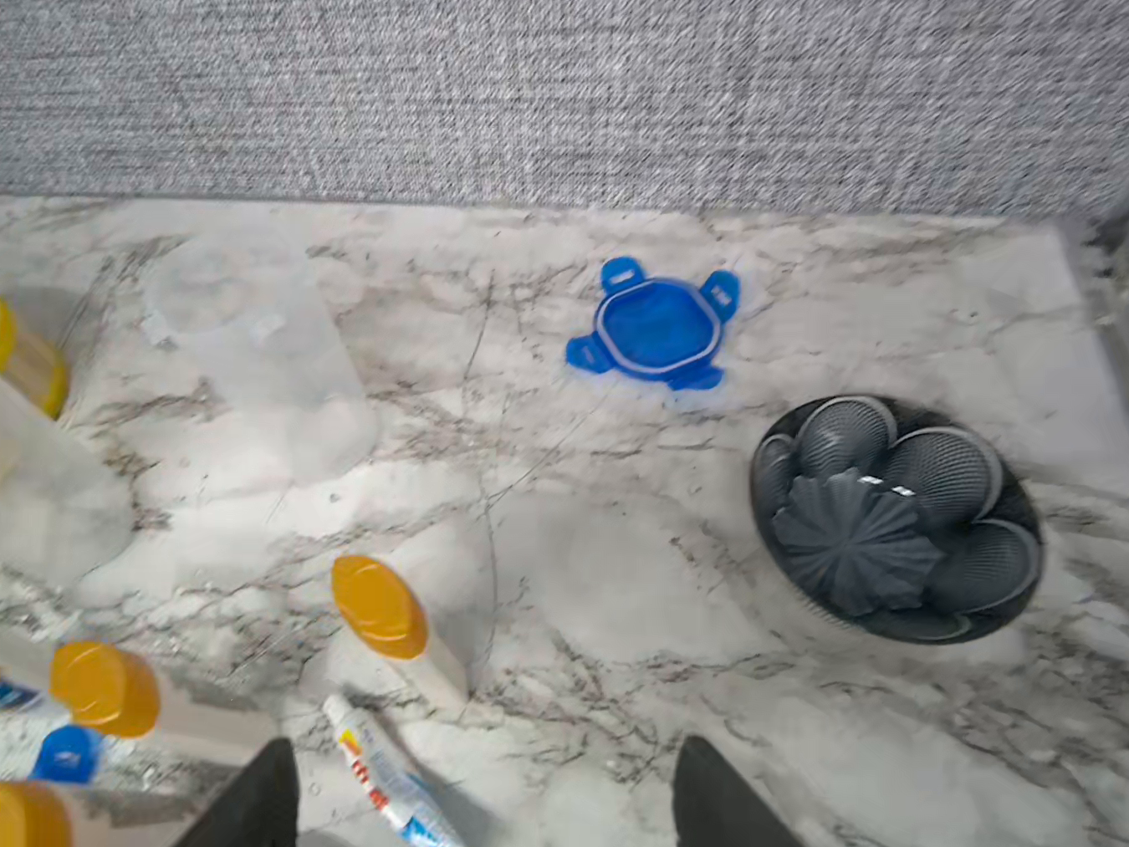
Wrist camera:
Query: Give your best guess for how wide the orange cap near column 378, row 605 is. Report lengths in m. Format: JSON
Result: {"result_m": 0.024}
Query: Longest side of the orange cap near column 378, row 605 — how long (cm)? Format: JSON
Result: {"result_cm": 4.4}
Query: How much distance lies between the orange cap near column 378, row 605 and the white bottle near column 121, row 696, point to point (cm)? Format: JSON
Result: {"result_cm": 9.5}
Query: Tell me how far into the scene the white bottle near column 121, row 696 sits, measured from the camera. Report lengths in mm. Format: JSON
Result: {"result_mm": 197}
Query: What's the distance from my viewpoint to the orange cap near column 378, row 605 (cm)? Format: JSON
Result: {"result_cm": 19.8}
